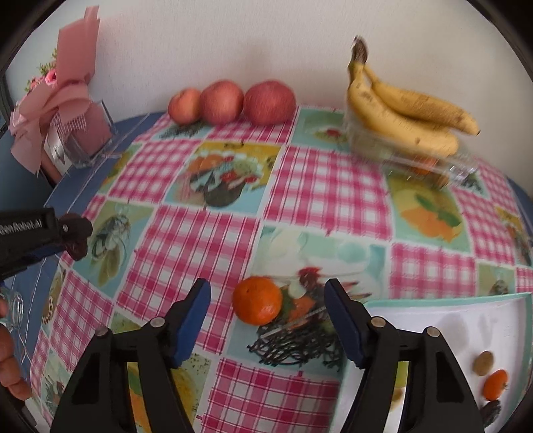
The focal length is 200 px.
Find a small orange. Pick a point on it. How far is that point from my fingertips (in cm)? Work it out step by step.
Where the fingertips would meet: pixel (267, 285), depth ~ 12.9 cm
Small orange: pixel (257, 300), depth ~ 12.9 cm
Forward = object depth - fingertip depth = 12.9 - 12.9 = 0.0 cm
Right of the fingertips ~ -0.6 cm
Down from the fingertips ~ 1.1 cm
Total distance = sqrt(forward**2 + right**2 + down**2) = sqrt(0.0**2 + (-0.6)**2 + 1.1**2) = 1.3 cm
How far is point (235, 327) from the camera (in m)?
0.146
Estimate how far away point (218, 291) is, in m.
0.162
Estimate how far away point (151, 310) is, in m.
0.155
